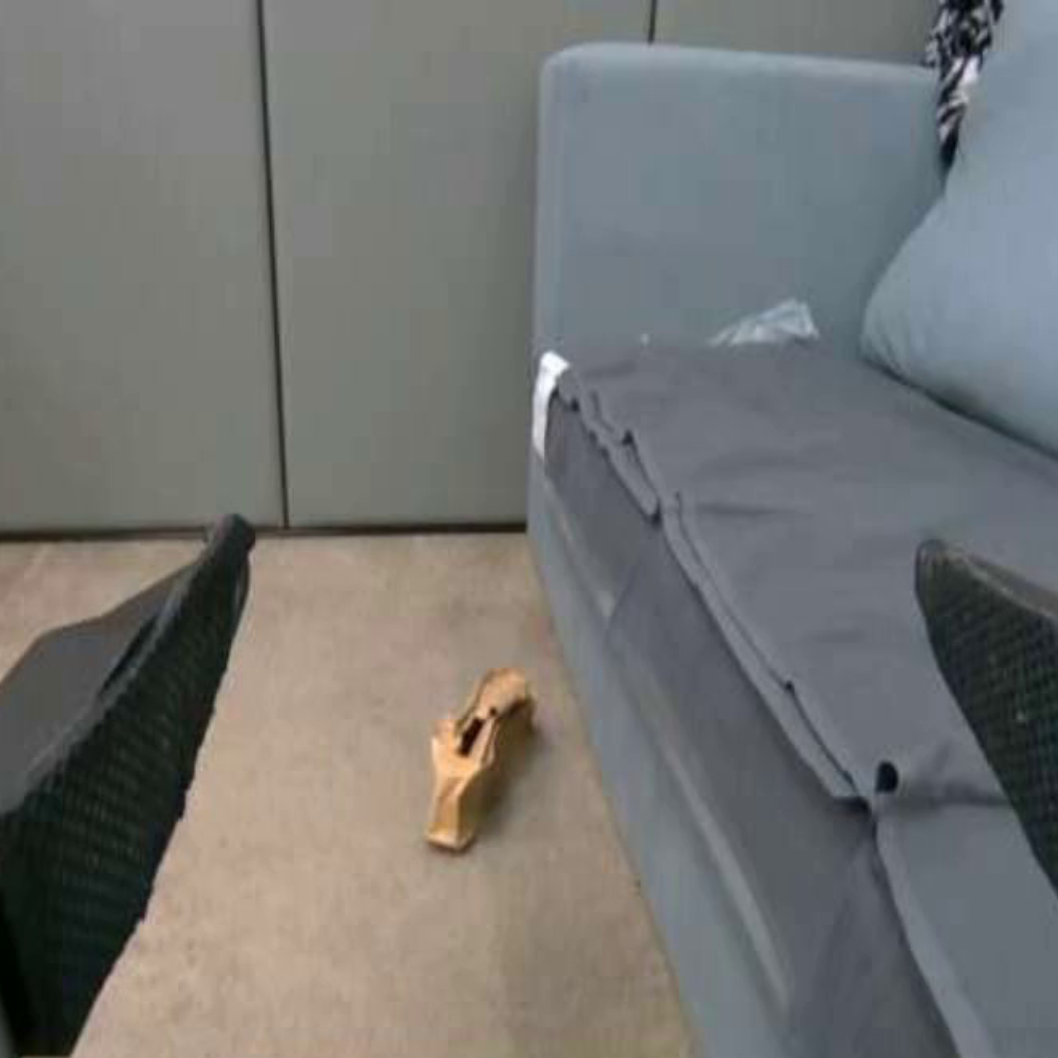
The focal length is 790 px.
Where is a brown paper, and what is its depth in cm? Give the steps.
Pixel: (469, 748)
Opposite edges: (433, 737), (502, 771)
Size in the image = √((502 - 433)² + (771 - 737)²) = 77 px
Actual size ≈ 7.3 cm
Depth = focal length · actual size / size in the image = 790 · 7.3 / 77 = 74.9 cm
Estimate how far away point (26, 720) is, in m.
0.084
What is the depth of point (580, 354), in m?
0.917
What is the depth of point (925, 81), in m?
1.055
